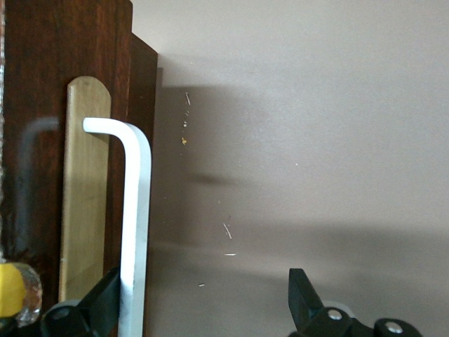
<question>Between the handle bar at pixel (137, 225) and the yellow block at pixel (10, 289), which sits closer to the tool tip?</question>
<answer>The handle bar.</answer>
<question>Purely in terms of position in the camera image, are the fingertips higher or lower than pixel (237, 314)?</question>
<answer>Higher.</answer>
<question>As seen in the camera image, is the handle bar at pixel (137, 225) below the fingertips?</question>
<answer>No.</answer>
